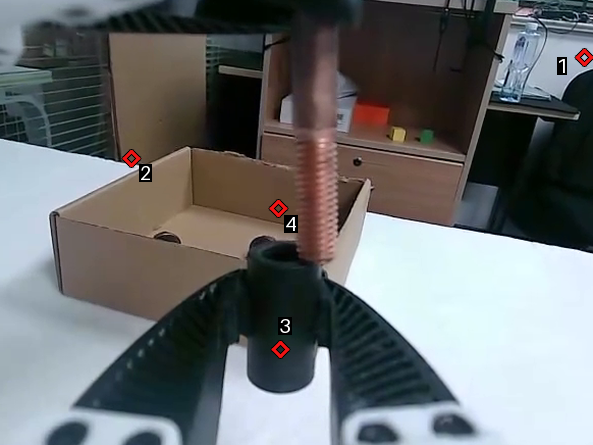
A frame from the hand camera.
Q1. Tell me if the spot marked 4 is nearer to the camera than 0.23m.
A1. No

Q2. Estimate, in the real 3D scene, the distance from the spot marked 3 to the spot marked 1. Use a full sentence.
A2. The direct distance between the spot marked 3 and the spot marked 1 works out to 2.062m.

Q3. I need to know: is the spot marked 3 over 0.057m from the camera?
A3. Yes

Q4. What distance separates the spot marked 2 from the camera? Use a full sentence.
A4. Along the camera's viewing axis, the spot marked 2 is 1.170m out.

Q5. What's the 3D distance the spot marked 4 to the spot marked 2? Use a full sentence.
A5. The real-world distance between the spot marked 4 and the spot marked 2 is approximately 0.908m.

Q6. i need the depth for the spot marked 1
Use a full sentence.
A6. The spot marked 1 lies at roughly 1.741m from the camera.

